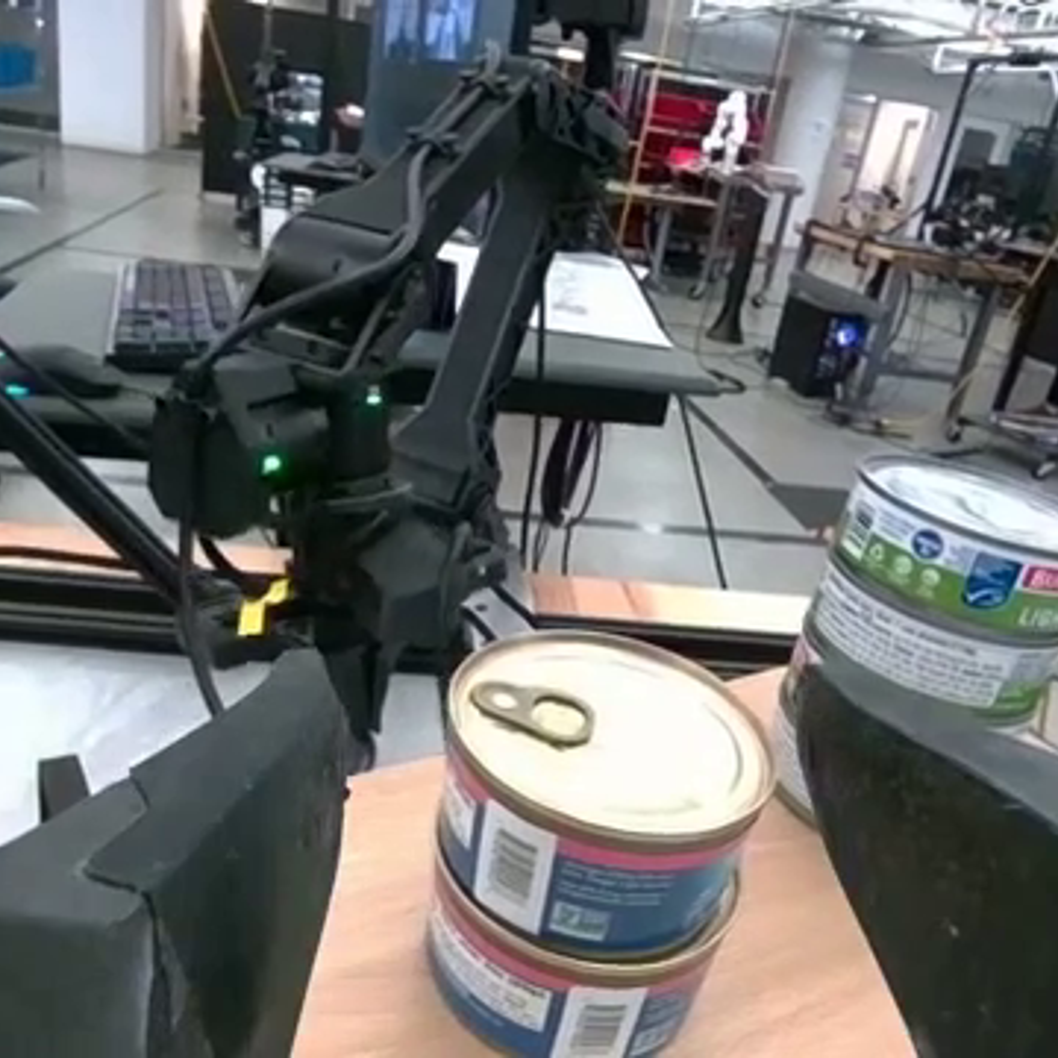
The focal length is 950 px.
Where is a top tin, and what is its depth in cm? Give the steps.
Position in the image: (595, 724)
Edges: (452, 684), (767, 789)
Apparent span = √((767 − 452)² + (789 − 684)²) = 332 px
Actual span ≈ 8.3 cm
Distance = focal length × actual span ÷ apparent span = 950 × 8.3 ÷ 332 = 23.8 cm
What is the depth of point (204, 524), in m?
0.424
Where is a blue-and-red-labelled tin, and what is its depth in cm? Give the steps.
Position in the image: (609, 783)
Edges: (450, 733), (740, 856)
Apparent span = √((740 − 450)² + (856 − 733)²) = 315 px
Actual span ≈ 7.4 cm
Distance = focal length × actual span ÷ apparent span = 950 × 7.4 ÷ 315 = 22.3 cm
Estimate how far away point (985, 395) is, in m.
4.942
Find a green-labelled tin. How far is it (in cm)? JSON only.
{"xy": [974, 545], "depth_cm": 29.9}
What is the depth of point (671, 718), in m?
0.251
